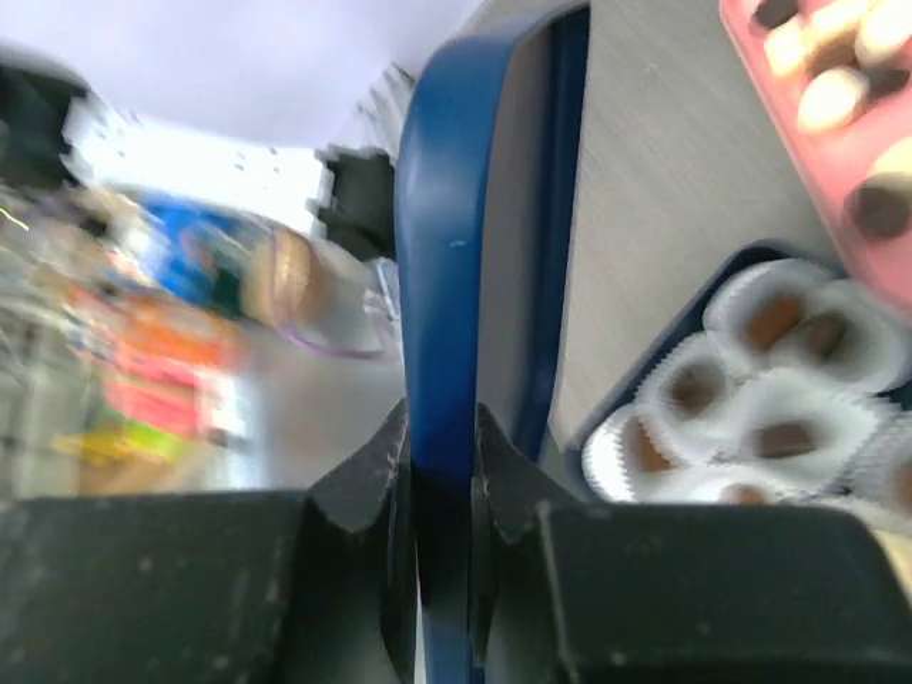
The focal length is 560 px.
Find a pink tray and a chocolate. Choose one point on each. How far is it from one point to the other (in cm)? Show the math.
Pink tray: pixel (834, 163), depth ≈ 33.8 cm
Chocolate: pixel (780, 314), depth ≈ 32.3 cm
Offset across the image ≈ 10.3 cm
Depth offset = 33.8 − 32.3 = 1.5 cm
Straight-line distance = √(offset across the image² + depth offset²) = √(10.3² + 1.5²) = 10.4 cm
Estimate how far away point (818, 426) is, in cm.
30.0
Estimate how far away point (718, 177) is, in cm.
39.3
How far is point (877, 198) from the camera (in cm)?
30.3
